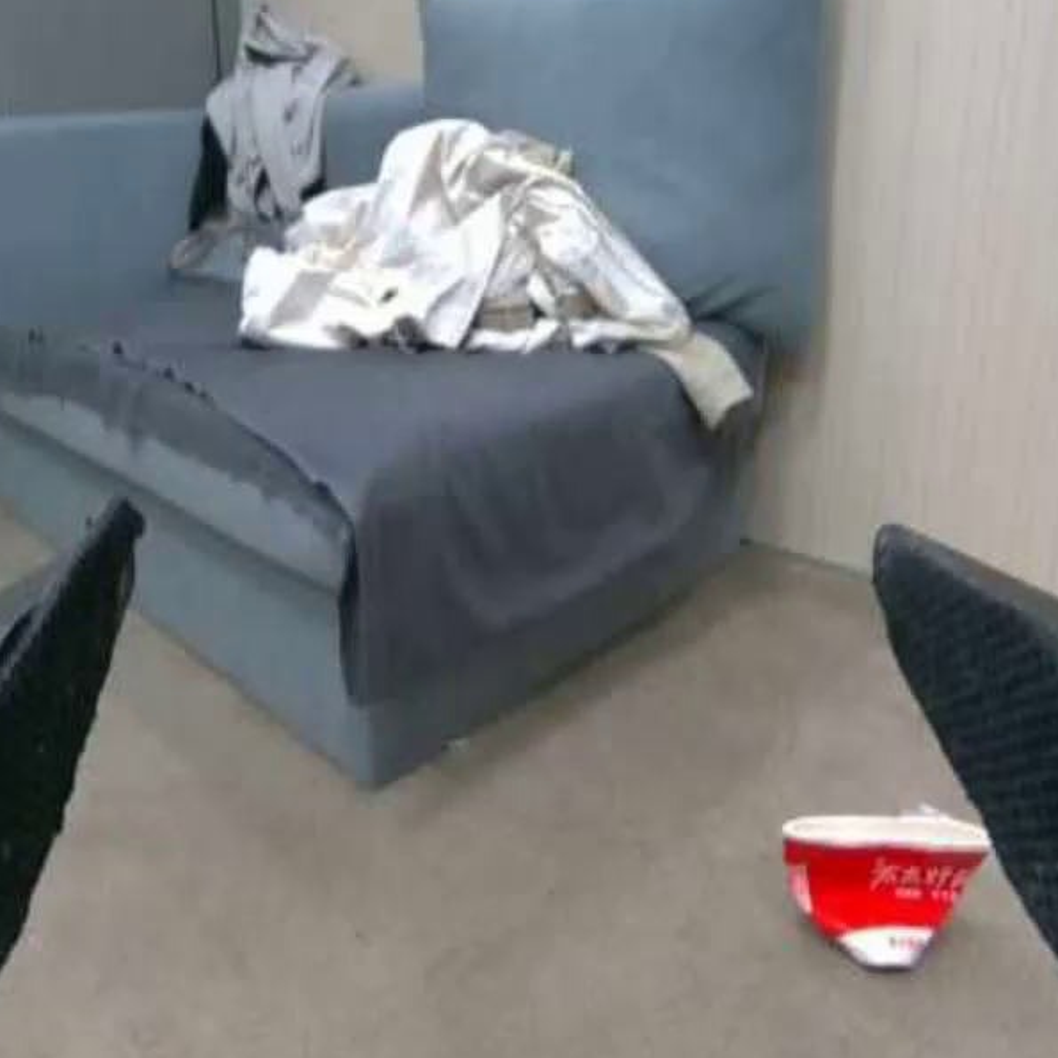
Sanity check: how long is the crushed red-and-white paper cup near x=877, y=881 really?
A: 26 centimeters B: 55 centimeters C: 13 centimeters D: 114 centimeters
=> C: 13 centimeters
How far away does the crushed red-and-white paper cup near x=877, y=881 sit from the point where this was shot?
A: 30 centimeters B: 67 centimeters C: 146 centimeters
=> B: 67 centimeters
